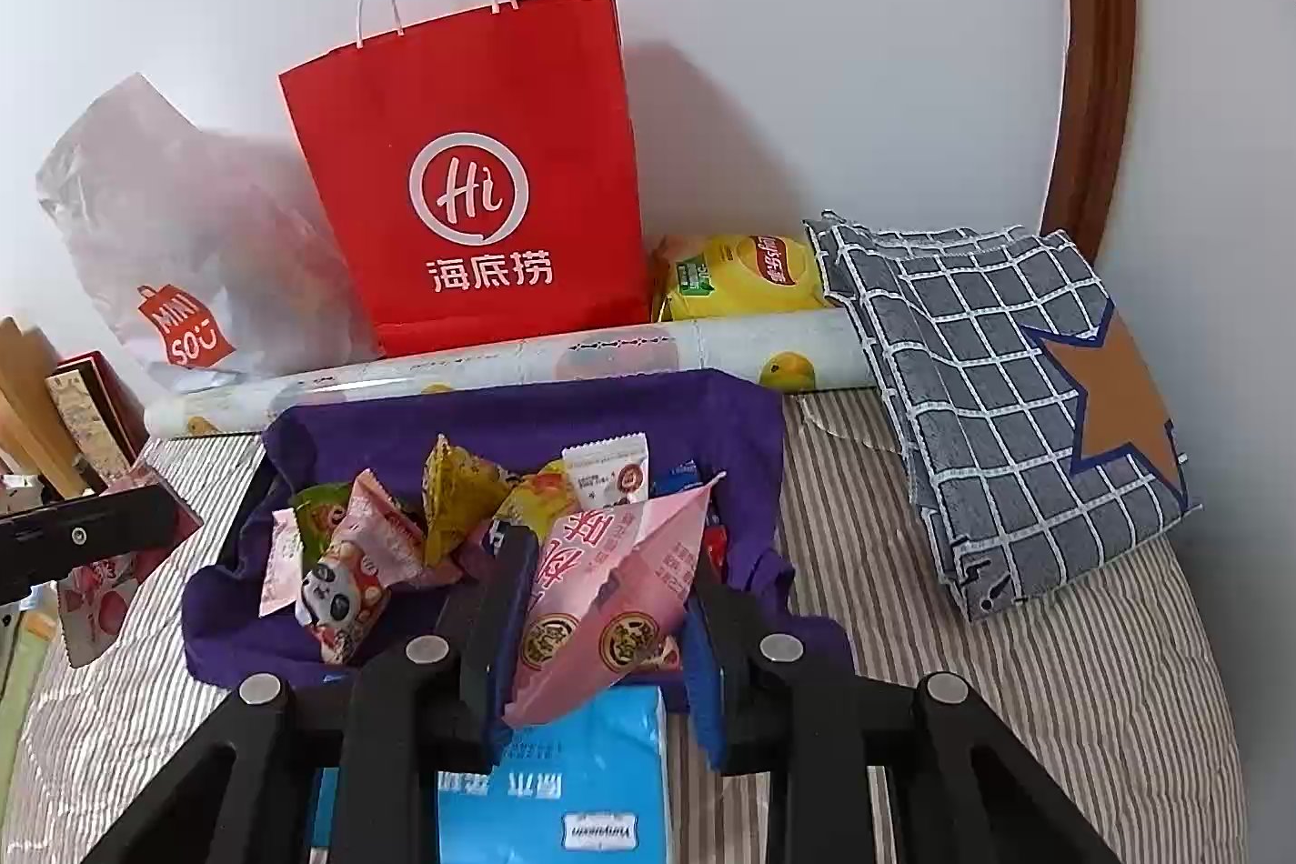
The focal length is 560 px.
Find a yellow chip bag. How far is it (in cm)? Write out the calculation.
Pixel: (466, 485)
Edges: (423, 557), (478, 457)
Apparent size = √((478 - 423)² + (557 - 457)²) = 114 px
True size ≈ 6.5 cm
Distance = focal length × true size / apparent size = 560 × 6.5 / 114 = 31.9 cm
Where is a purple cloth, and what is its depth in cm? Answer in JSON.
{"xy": [713, 419], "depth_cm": 35.4}
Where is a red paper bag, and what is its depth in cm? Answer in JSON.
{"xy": [471, 153], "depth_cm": 33.3}
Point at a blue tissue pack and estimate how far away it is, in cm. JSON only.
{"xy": [572, 805], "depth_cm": 16.9}
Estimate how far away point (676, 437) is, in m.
0.365
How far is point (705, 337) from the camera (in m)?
0.381
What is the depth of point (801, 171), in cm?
45.5
